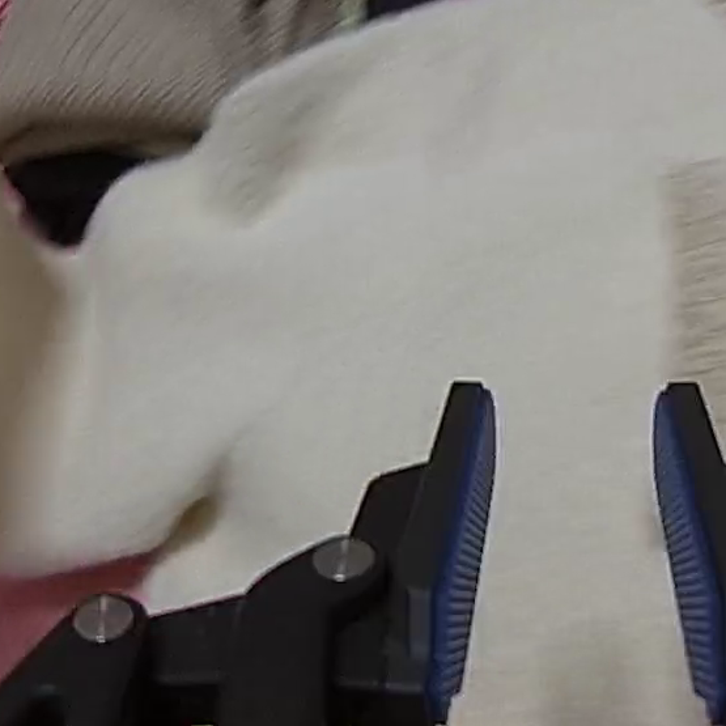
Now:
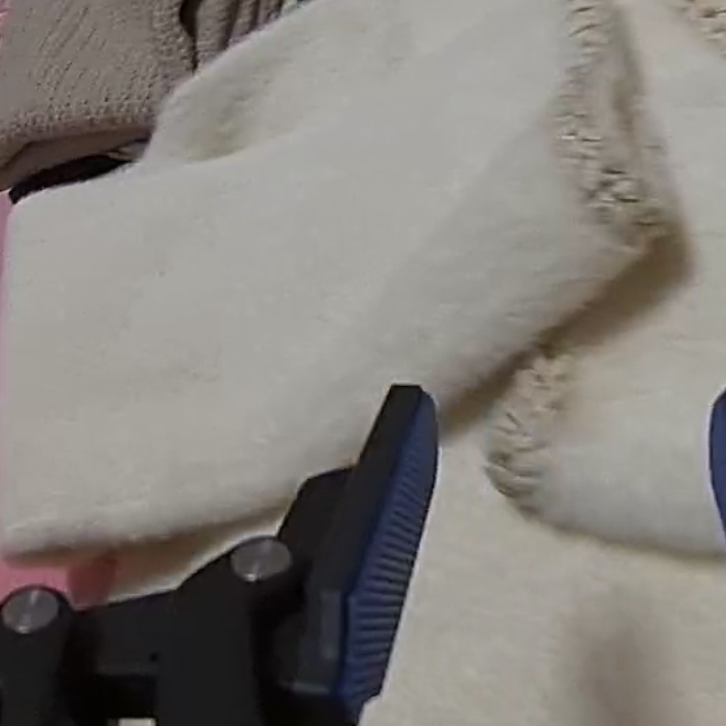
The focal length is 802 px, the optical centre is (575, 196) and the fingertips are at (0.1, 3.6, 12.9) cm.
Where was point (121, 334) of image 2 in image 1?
[166, 339]
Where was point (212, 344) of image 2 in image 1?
[272, 352]
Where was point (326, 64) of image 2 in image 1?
[408, 83]
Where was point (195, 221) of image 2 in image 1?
[254, 228]
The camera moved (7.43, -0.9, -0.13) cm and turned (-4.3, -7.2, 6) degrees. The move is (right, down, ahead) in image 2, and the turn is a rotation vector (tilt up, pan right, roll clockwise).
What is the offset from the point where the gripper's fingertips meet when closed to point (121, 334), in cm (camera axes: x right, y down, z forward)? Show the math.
Match in image 1: (166, 339)
Lens distortion: too large to triangulate
Depth ≈ 28.7 cm
Right of the camera ≈ -18.6 cm
Down from the camera ≈ 5.6 cm
From the fingertips = (right, down, depth) - fingertips = (-18.6, 5.6, 28.7) - (0.1, 3.6, 12.9) = (-18.7, 2.0, 15.8) cm
Between the fingers? no
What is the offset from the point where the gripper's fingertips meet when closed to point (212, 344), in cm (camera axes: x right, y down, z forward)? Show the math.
Match in image 1: (272, 352)
Lens distortion: too large to triangulate
Depth ≈ 27.3 cm
Right of the camera ≈ -13.5 cm
Down from the camera ≈ 5.5 cm
From the fingertips = (right, down, depth) - fingertips = (-13.5, 5.5, 27.3) - (0.1, 3.6, 12.9) = (-13.6, 1.9, 14.4) cm
Between the fingers? no
